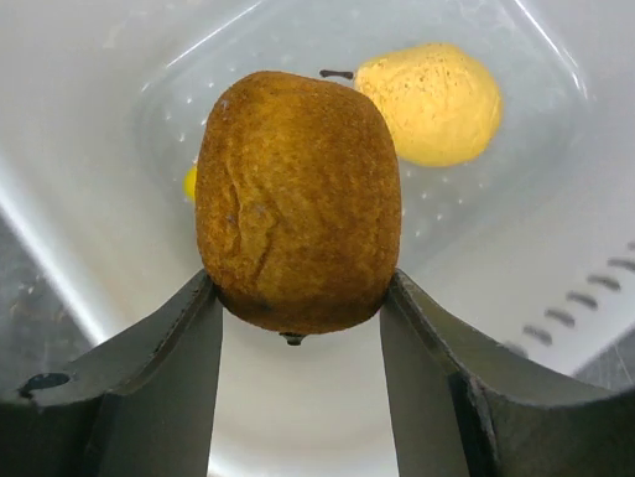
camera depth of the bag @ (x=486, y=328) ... Not in frame.
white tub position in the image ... (x=22, y=216)
